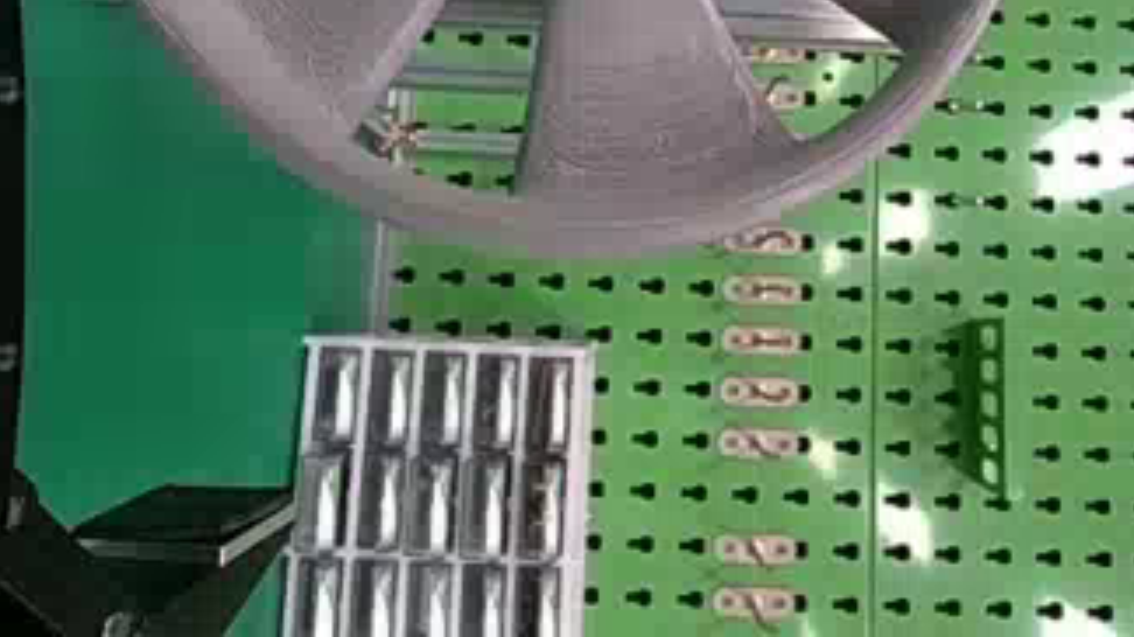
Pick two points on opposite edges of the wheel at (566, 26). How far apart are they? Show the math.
Actual size: about 23.0 cm
Opposite edges: (159, 26), (985, 26)
Size in pixels = 985 - 159 = 826 px
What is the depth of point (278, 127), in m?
0.201
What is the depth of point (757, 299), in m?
0.757
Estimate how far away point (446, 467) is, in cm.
58.3
